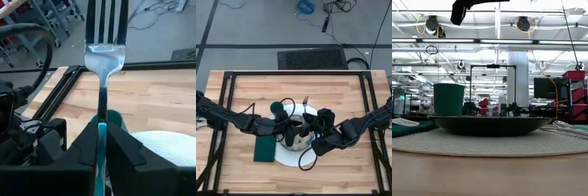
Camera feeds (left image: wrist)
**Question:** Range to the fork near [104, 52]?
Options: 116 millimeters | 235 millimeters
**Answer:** 116 millimeters

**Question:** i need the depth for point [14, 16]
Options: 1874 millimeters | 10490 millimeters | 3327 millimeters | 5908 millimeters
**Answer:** 3327 millimeters

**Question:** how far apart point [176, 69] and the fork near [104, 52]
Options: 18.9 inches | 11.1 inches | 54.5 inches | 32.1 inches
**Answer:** 18.9 inches

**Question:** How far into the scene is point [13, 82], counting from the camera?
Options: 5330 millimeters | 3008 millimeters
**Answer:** 3008 millimeters

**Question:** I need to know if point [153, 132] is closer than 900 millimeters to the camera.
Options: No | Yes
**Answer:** Yes

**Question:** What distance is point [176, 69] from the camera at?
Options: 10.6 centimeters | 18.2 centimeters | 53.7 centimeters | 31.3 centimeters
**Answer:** 53.7 centimeters

